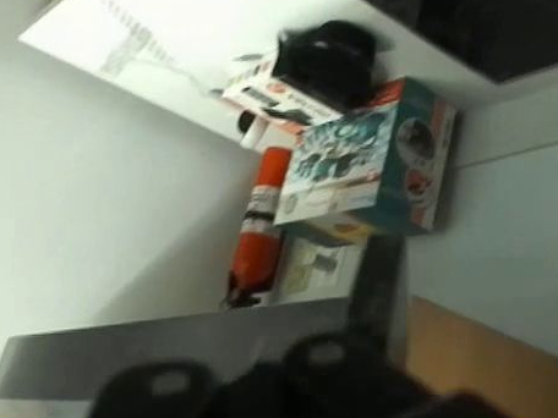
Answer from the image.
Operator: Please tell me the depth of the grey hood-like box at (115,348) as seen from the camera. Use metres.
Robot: It's roughly 0.970m from the lens.
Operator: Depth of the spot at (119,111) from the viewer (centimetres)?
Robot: I'd say 200.9cm.
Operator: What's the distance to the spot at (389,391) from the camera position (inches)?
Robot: Depth: 4.3in.
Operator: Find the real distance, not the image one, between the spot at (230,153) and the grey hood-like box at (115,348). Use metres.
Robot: Roughly 1.205m in a straight line.
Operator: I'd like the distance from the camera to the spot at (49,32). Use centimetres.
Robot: Its depth is about 179.6cm.
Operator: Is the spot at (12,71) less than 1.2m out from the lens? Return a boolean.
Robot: False
